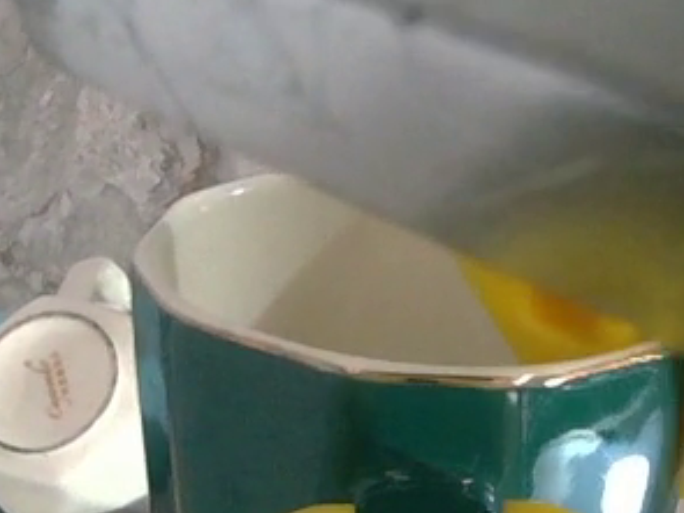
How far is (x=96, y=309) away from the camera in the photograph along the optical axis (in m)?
0.30

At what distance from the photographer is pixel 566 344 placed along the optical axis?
0.12 meters

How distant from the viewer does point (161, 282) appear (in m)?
0.12

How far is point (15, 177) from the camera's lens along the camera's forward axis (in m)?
0.47

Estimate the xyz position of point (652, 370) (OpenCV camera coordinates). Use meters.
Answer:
(0.036, 0.013, 0.105)

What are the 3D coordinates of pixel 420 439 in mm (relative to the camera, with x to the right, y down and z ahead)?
(9, 20, 100)

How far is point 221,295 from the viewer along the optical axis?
154 mm

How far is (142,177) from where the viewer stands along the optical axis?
0.47 m

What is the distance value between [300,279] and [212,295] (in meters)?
0.02

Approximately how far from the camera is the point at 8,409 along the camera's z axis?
289mm

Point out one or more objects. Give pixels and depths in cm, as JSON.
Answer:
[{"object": "glossy dark green ceramic mug", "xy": [358, 432], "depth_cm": 10.1}]

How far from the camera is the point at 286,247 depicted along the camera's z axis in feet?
0.54
